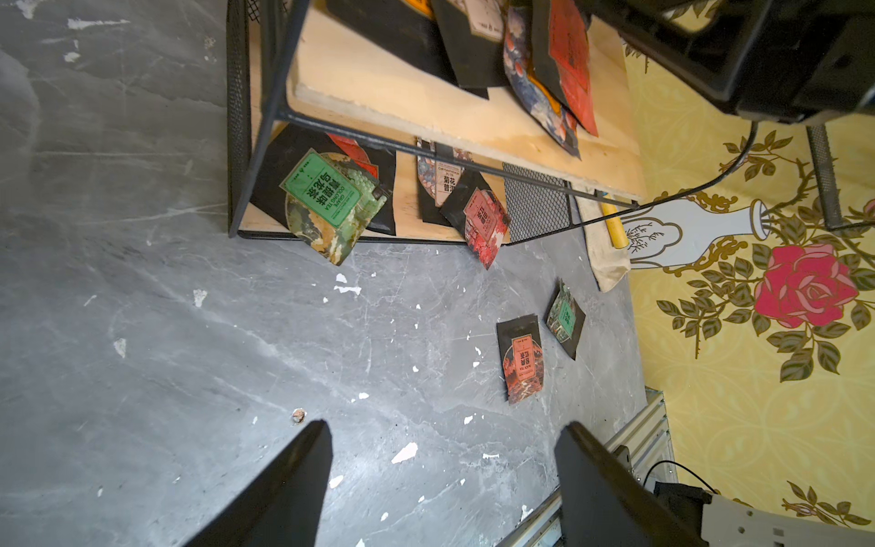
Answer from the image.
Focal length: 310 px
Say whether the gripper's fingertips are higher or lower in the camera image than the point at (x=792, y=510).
higher
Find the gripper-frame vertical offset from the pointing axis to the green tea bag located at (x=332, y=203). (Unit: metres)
0.021 metres up
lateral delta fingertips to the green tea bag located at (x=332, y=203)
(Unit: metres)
0.082 metres to the left
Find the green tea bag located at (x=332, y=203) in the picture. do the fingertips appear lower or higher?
lower
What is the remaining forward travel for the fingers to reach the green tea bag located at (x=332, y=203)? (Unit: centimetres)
around 16.9 centimetres
